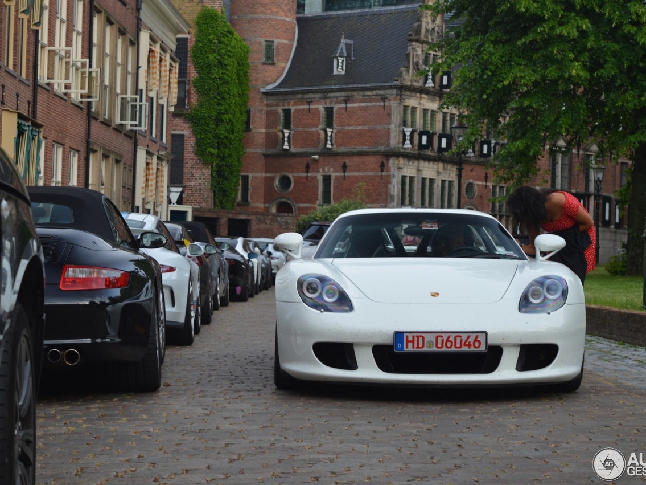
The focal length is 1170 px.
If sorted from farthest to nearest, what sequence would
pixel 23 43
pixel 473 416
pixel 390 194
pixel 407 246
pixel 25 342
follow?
pixel 390 194 > pixel 23 43 > pixel 407 246 > pixel 473 416 > pixel 25 342

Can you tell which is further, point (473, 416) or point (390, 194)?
point (390, 194)

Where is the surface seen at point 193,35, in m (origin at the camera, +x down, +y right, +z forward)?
(-12.01, -7.49, 67.94)

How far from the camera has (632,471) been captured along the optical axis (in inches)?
212

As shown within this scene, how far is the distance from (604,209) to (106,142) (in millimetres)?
49637

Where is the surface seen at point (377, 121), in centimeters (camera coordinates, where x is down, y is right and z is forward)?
(-737, 329, 7134)

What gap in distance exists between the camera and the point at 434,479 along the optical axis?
202 inches

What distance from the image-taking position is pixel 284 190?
74.0 m

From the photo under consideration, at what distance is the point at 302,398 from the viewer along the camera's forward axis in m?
7.82

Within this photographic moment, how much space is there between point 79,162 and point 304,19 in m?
45.8

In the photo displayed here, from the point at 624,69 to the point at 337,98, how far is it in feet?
141

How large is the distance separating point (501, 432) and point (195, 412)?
6.20 feet

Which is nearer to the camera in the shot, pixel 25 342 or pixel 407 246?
pixel 25 342

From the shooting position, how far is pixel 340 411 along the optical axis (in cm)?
721

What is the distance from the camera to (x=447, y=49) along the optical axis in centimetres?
3381

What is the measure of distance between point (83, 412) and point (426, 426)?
2.08 m

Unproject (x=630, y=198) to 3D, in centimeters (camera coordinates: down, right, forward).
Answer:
(-120, 830, 3172)

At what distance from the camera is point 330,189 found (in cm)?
7276

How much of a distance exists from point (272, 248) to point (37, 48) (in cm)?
874

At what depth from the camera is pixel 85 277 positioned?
710cm

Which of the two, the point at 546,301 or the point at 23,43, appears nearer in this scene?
the point at 546,301

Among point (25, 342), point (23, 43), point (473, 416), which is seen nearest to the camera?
point (25, 342)

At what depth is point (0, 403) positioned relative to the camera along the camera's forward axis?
3515 millimetres
